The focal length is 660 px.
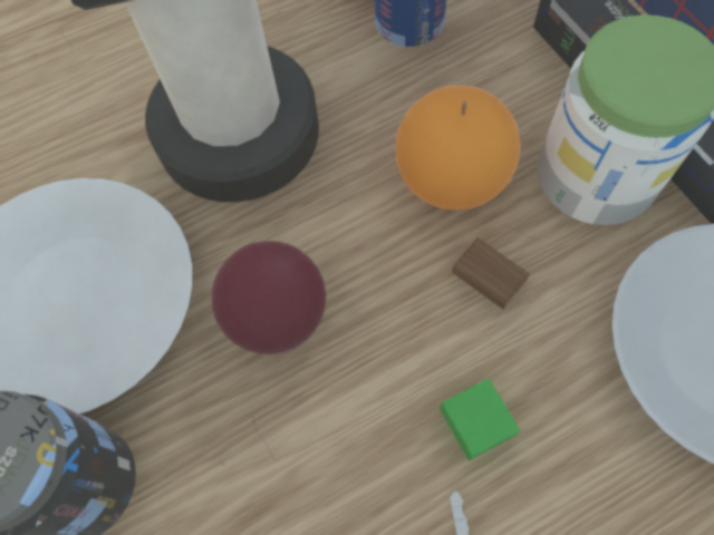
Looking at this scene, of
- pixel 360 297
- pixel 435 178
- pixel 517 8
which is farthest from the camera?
pixel 517 8

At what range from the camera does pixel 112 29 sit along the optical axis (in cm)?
52.1

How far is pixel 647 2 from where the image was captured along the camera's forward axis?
884 millimetres

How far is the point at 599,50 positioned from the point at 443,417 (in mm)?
221

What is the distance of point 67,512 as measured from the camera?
30.9 centimetres

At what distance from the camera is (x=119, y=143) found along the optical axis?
18.79 inches

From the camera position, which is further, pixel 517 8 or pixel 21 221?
pixel 517 8

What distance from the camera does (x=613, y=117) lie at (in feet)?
1.13

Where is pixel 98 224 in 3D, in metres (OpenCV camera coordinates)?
(-0.172, -0.029, 0.441)

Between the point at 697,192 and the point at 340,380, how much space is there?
0.26 m

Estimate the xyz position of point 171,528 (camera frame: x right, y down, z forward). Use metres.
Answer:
(-0.104, 0.146, 0.370)

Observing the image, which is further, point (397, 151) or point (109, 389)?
point (397, 151)

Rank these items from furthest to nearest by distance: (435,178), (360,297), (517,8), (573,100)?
(517,8) > (360,297) > (435,178) > (573,100)

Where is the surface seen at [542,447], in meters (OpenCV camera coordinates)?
(0.106, 0.103, 0.380)

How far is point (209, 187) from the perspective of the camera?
0.43 m

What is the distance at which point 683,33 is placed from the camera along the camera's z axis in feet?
1.17

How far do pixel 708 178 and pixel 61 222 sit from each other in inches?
16.44

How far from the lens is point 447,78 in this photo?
489 mm

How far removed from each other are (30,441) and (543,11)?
0.43 m

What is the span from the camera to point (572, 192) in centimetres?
41.1

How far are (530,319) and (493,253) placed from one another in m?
0.05

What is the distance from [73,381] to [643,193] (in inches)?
14.11

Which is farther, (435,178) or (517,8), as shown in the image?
(517,8)
